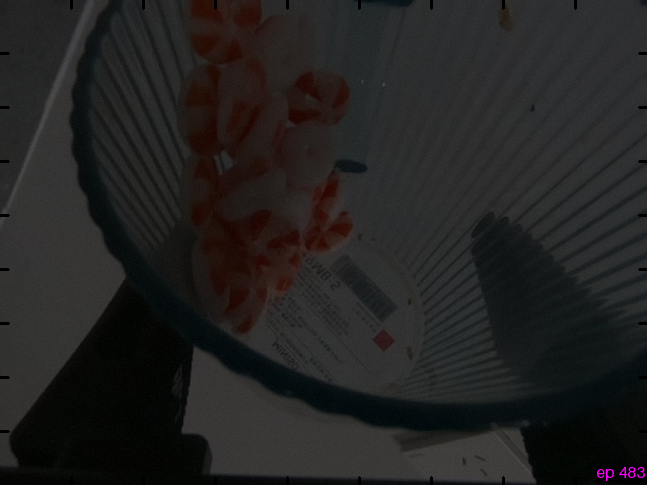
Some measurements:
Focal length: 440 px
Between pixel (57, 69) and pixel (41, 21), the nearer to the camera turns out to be pixel (41, 21).
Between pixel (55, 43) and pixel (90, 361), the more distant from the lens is pixel (55, 43).
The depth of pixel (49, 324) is 45.4 cm.
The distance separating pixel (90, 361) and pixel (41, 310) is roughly 46.1 cm.
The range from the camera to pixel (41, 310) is 45.0 cm.
